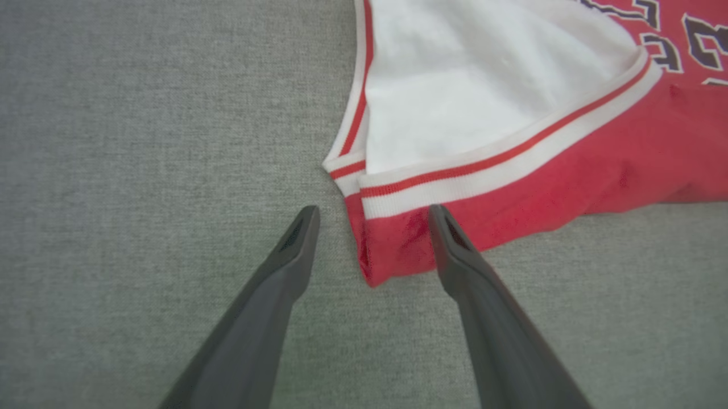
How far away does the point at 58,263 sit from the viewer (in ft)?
0.326

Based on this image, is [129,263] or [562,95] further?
[562,95]

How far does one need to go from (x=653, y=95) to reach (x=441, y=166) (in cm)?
11.4

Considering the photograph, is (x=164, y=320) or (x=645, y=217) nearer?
(x=164, y=320)

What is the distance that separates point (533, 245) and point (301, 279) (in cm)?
10.3

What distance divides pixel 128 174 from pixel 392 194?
10.5 centimetres

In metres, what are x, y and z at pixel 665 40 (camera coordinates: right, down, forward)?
(0.181, -0.093, 0.154)

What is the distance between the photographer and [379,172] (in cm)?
11.0

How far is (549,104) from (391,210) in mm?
87

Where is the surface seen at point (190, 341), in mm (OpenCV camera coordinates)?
(-64, 55, 101)

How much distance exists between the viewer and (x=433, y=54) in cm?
12.1

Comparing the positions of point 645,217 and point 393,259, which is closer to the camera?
point 393,259

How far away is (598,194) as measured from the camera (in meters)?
0.121

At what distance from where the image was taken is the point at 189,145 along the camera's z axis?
0.370 feet

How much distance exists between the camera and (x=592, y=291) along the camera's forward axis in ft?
0.405

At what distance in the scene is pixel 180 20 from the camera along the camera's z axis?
0.405ft

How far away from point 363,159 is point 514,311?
0.075 meters

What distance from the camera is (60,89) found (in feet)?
0.365

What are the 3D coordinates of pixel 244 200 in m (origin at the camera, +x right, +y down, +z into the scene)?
(-0.048, 0.002, 0.112)

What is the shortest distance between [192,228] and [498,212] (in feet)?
0.408

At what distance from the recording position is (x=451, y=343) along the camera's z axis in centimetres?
11.4
